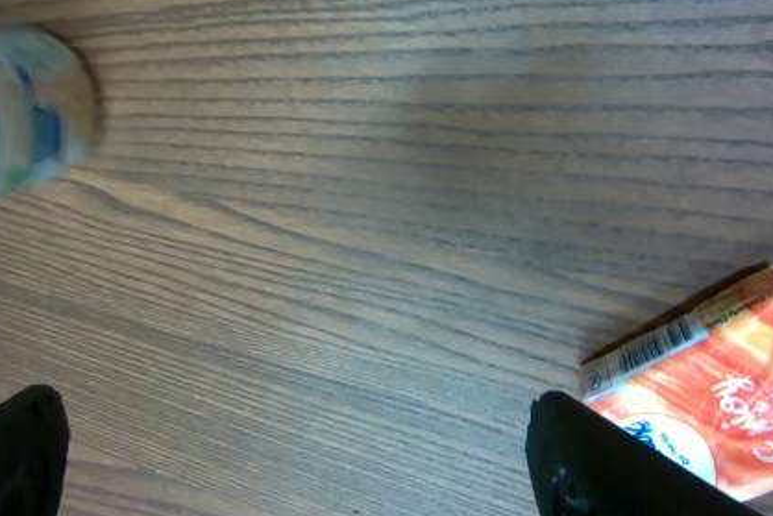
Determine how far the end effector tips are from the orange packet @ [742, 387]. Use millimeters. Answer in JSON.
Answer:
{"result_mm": 163}
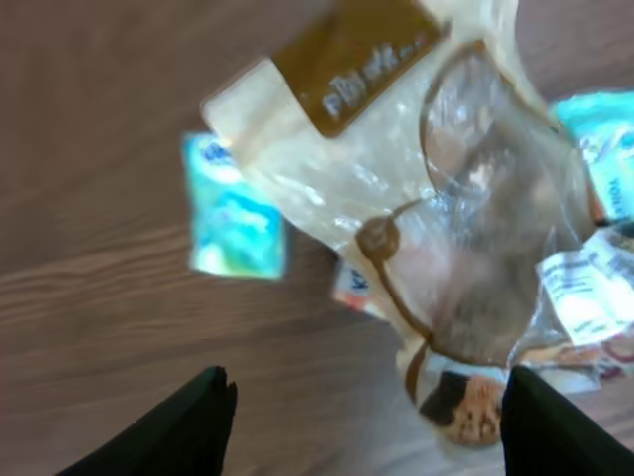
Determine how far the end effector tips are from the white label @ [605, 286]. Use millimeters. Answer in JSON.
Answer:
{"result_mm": 125}
